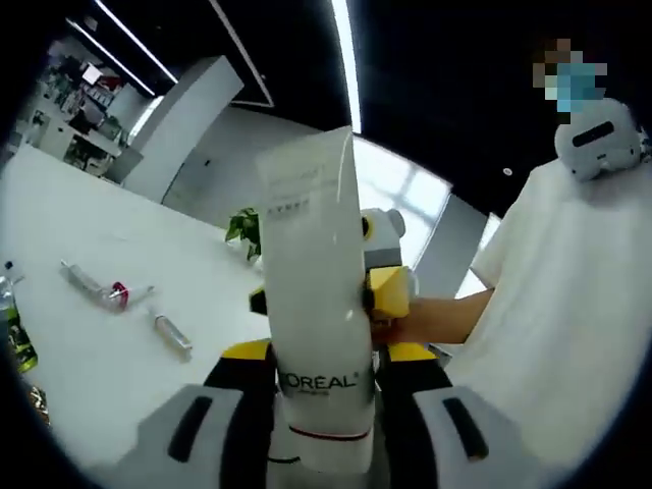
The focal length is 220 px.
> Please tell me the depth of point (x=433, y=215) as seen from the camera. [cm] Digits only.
255.9
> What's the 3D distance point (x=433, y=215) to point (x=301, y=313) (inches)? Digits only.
112.5
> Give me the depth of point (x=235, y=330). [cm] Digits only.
46.9
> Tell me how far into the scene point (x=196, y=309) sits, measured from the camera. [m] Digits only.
0.432
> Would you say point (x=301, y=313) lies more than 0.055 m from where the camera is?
Yes
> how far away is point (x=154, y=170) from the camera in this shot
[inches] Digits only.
80.4
